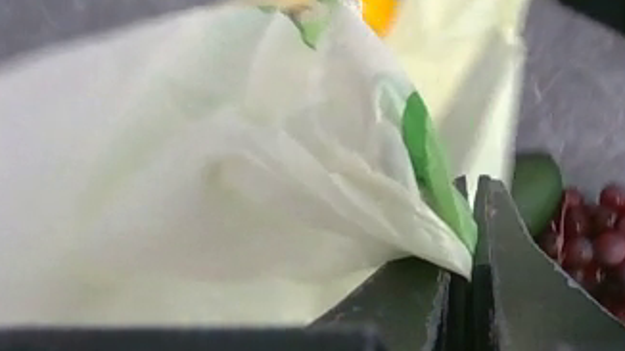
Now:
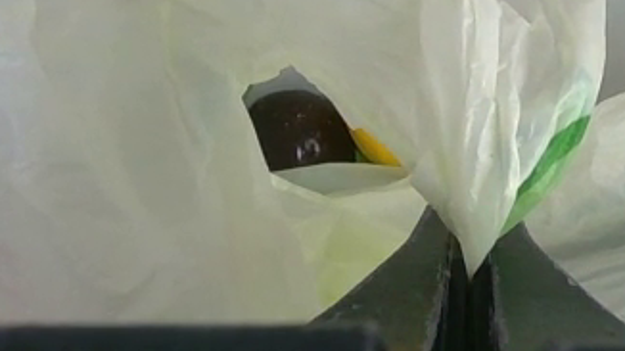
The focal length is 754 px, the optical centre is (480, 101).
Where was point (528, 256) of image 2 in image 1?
on the gripper
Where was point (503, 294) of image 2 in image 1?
on the gripper
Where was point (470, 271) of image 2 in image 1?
on the gripper
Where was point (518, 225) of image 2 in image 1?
on the gripper
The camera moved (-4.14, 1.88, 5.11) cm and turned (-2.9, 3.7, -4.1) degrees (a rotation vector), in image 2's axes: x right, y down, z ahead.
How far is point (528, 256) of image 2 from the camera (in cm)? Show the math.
Same point in image 1: it moves with the camera, so can't triangulate
Depth ≈ 10.4 cm
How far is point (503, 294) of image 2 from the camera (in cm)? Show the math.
Same point in image 1: it moves with the camera, so can't triangulate
Depth ≈ 9.0 cm
